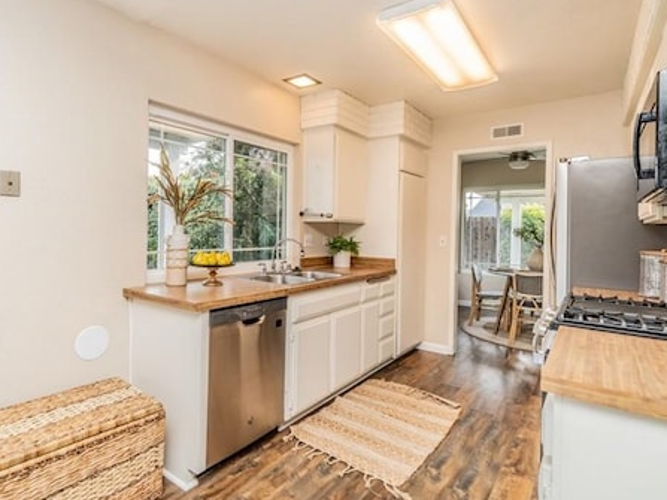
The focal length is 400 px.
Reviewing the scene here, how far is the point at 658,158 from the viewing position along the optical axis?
4.63ft

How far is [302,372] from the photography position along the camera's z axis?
2.66 meters

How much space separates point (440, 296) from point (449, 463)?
222cm

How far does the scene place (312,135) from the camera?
142 inches

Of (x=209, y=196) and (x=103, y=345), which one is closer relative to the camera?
(x=103, y=345)

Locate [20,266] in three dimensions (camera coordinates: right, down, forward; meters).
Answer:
(-1.46, 0.08, 1.76)

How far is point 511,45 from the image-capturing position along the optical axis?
2.66 m

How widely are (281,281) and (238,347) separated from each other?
1.03 metres

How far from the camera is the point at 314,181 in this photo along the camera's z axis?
3.61 metres

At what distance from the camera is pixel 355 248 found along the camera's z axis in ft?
12.8

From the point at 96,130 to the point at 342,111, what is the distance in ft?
6.79

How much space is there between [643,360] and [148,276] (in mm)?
2346

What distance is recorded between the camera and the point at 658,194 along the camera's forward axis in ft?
5.30

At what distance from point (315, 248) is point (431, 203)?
1429 millimetres

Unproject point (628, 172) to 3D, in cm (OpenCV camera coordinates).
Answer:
(166, -45, 244)

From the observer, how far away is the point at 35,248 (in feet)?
5.91

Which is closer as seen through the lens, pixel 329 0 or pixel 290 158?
pixel 329 0

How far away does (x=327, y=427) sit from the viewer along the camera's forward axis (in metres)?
2.63

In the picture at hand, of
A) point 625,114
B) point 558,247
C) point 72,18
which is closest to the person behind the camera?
point 72,18

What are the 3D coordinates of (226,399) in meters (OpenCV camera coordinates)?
(-0.57, 0.77, 2.10)

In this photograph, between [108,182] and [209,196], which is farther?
[209,196]

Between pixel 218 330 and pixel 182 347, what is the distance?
0.64ft

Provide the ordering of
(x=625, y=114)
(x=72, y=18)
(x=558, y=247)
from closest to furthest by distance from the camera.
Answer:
(x=72, y=18)
(x=558, y=247)
(x=625, y=114)
